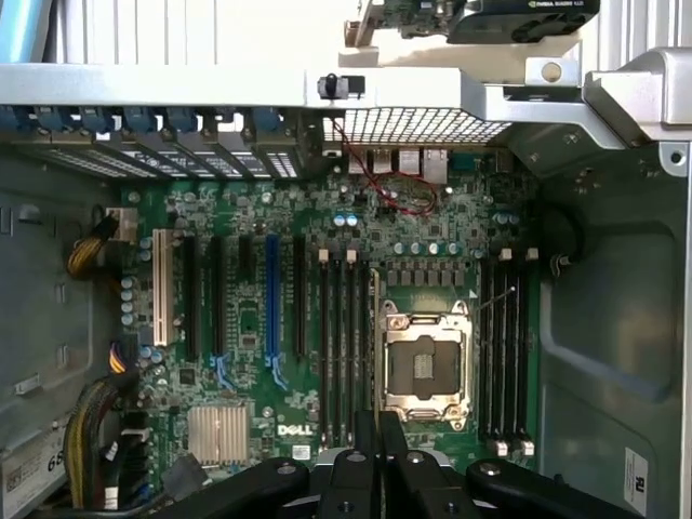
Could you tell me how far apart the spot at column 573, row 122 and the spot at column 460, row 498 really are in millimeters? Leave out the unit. 176
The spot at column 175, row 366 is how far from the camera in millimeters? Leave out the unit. 326
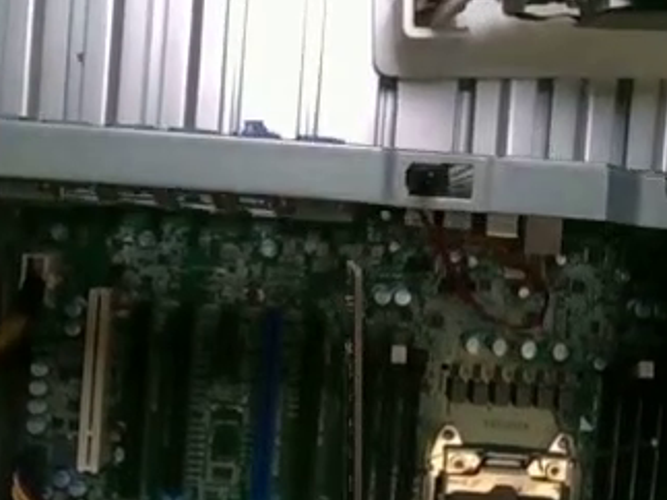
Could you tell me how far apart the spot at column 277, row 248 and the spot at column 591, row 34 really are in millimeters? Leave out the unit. 182
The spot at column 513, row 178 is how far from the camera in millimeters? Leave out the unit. 242
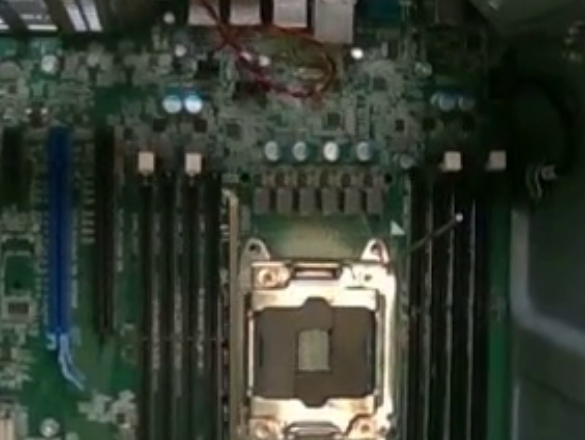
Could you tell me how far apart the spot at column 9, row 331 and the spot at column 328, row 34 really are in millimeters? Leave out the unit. 193
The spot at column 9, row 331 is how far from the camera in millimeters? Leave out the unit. 360
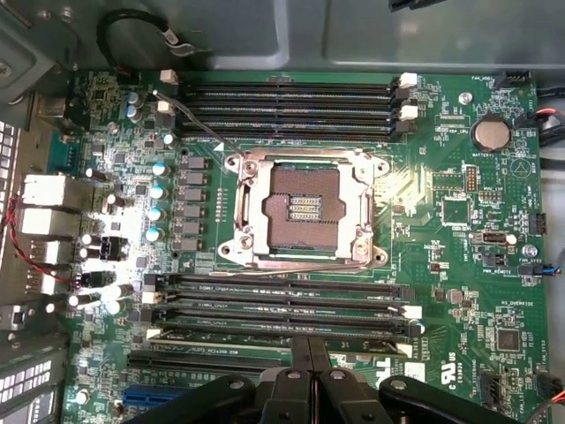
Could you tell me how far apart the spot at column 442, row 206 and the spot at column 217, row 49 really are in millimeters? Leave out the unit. 171
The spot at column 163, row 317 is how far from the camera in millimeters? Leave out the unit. 201
